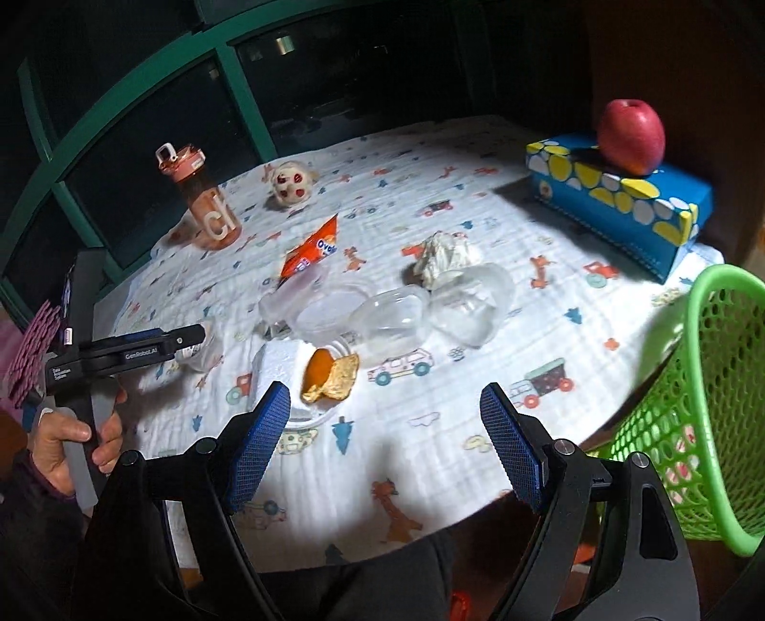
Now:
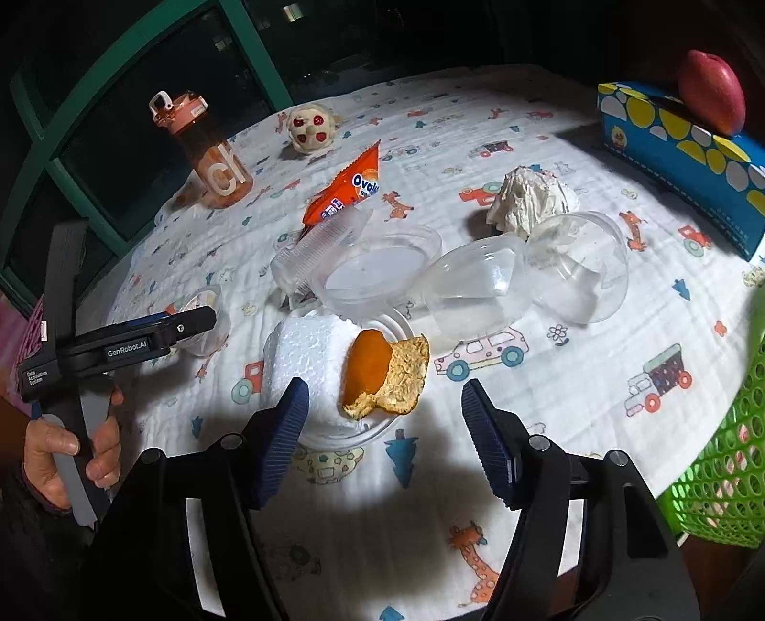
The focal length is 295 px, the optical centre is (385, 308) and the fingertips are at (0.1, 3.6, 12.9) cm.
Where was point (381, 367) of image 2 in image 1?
[326, 371]
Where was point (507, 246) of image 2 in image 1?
[411, 294]
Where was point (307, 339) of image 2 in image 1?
[282, 355]
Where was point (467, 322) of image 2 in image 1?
[388, 345]
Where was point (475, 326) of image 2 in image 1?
[394, 348]
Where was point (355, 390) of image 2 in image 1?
[309, 384]
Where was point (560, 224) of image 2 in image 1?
[463, 274]
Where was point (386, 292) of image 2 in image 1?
[335, 324]
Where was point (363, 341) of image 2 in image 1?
[317, 355]
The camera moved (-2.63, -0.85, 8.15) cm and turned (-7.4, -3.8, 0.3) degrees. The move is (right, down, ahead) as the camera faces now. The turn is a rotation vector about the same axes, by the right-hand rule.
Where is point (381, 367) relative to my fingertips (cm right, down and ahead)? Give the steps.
Match in image 1: (326, 371)
Lens distortion: small
Without the rotation = (326, 371) rotated by (7.4, 3.8, -0.3) degrees = (347, 332)
Parallax in y = 332 - 367 = -35 px
Pixels from centre = 332 - 308 = 24 px
Depth = (focal length * move down - pixels from centre * move ahead) / parallax = (295 * (-0.85) - 24 * 8.15) / (-35) = (-250.75 - 195.6) / (-35) = -446.35 / (-35) = 12.8 cm
Right of the camera = (x - centre x) * depth / focal length = (381 - 385) * 12.8 / 295 = -0.2 cm
Down from the camera = (y - centre y) * depth / focal length = (367 - 308) * 12.8 / 295 = 2.6 cm
Offset = (right, down, depth) - fingertips = (-0.2, 2.6, 12.8) - (0.1, 3.6, 12.9) = (-0.3, -1.0, -0.1) cm
Between the fingers? maybe
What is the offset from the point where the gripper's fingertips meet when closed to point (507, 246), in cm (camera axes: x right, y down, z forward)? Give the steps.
Match in image 1: (411, 294)
Lens distortion: too large to triangulate
Depth by eye ≈ 13.4 cm
Right of the camera ≈ 6.0 cm
Down from the camera ≈ -3.0 cm
Offset = (right, down, depth) - fingertips = (6.0, -3.0, 13.4) - (0.1, 3.6, 12.9) = (5.9, -6.6, 0.5) cm
Between the fingers? no
